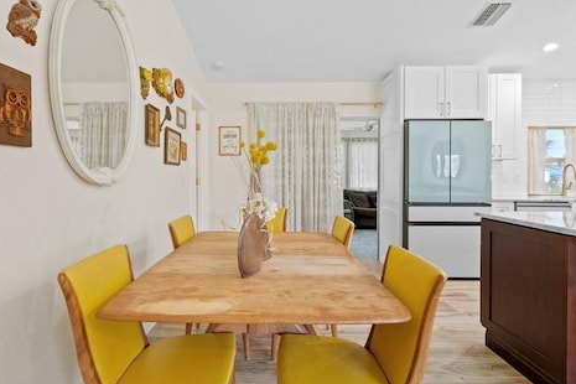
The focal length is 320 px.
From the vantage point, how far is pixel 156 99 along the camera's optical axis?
250 centimetres

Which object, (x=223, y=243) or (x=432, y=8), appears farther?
(x=432, y=8)

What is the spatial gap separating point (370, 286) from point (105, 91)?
169 cm

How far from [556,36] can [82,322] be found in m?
4.83

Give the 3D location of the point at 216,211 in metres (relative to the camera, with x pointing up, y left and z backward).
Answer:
(-0.26, 1.03, -4.54)

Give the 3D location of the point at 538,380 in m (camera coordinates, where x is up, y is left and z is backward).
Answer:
(-1.06, -1.41, -2.05)

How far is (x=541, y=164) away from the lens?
15.3ft

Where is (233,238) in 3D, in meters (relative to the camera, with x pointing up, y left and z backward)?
(-0.31, 0.38, -2.23)

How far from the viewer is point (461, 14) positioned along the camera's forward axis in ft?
10.3

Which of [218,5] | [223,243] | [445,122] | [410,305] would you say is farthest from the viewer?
[445,122]

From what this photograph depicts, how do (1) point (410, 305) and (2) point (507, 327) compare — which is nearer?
(1) point (410, 305)

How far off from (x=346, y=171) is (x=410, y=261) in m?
7.64

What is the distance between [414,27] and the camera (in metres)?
3.34

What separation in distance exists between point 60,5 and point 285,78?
10.4ft

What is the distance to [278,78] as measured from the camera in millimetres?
4237

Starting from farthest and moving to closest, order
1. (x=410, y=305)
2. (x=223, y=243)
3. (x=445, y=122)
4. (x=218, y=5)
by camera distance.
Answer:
(x=445, y=122) > (x=218, y=5) > (x=223, y=243) > (x=410, y=305)

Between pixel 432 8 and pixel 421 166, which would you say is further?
pixel 421 166

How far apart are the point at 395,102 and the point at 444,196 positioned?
4.06 ft

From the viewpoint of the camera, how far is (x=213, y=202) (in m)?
4.53

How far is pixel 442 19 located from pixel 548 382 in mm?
3025

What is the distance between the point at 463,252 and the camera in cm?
388

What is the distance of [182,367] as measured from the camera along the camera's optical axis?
124cm

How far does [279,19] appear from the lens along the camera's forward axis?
3.17 meters
